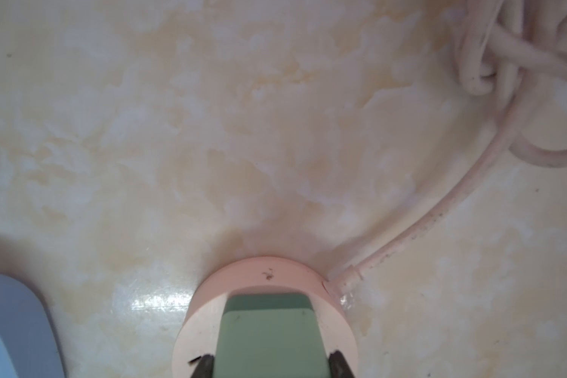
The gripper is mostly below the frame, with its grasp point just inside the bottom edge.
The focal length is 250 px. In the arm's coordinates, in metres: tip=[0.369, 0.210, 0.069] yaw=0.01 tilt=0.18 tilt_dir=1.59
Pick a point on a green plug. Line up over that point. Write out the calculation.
Green plug: pixel (270, 351)
Spot straight below the gripper: (267, 370)
Offset right in the picture ≈ 0.001 m
Offset up in the picture ≈ 0.010 m
Picture right, in the arm's axes = (cos(yaw), sin(yaw)) = (cos(0.01), sin(0.01)) = (1.000, 0.010)
Picture up, in the arm's axes = (-sin(yaw), cos(yaw)) = (-0.010, 1.000)
Move = offset right · picture right + offset up · picture up = 0.001 · (1.000, 0.010) + 0.010 · (-0.010, 1.000) = (0.001, 0.010) m
New position = tip + move = (0.369, 0.210) + (0.001, 0.010) = (0.370, 0.220) m
Distance to move = √(0.001² + 0.010²) = 0.010 m
Already lined up (within 0.02 m)? 0.010 < 0.02, so yes
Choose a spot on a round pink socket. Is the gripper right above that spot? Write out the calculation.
Round pink socket: pixel (264, 272)
Spot straight below the gripper: (267, 370)
Offset right in the picture ≈ -0.002 m
Offset up in the picture ≈ 0.016 m
Picture right, in the arm's axes = (cos(yaw), sin(yaw)) = (cos(0.01), sin(0.01)) = (1.000, 0.010)
Picture up, in the arm's axes = (-sin(yaw), cos(yaw)) = (-0.010, 1.000)
Move = offset right · picture right + offset up · picture up = -0.002 · (1.000, 0.010) + 0.016 · (-0.010, 1.000) = (-0.002, 0.016) m
New position = tip + move = (0.369, 0.210) + (-0.002, 0.016) = (0.367, 0.226) m
Distance to move = √((-0.002)² + 0.016²) = 0.016 m
Lined up (within 0.02 m)? 0.016 < 0.02, so yes
